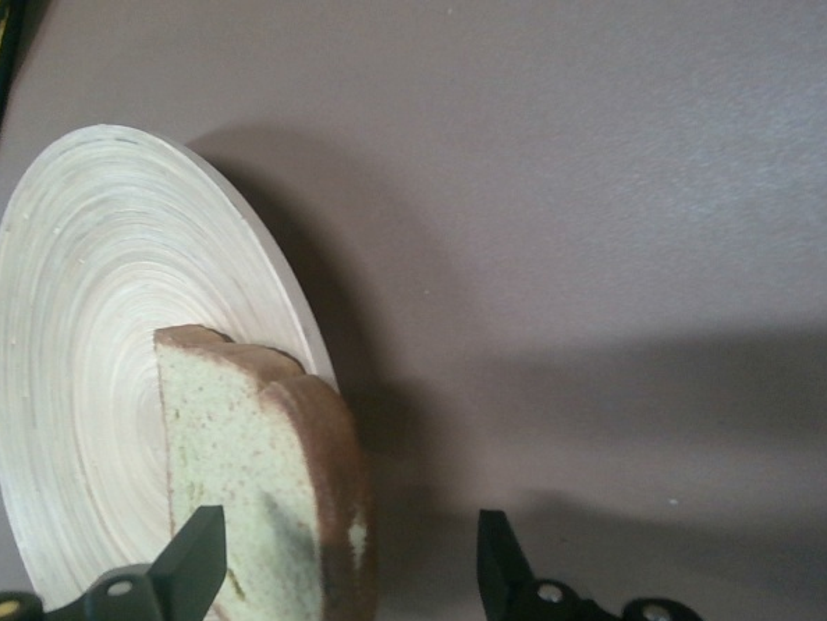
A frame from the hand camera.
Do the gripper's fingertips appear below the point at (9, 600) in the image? No.
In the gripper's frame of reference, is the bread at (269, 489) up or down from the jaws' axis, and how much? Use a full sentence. In the gripper's frame, the bread at (269, 489) sits relative to its pointing line, up or down, at 1.0 cm up.
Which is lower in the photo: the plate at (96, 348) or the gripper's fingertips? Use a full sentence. The gripper's fingertips are lower in the photo.
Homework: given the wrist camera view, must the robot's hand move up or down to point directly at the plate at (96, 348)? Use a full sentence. The gripper, to aim squarely at the plate at (96, 348), must move in the image up.
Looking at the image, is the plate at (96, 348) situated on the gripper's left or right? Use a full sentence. For alignment with the plate at (96, 348), the direction of travel is left.
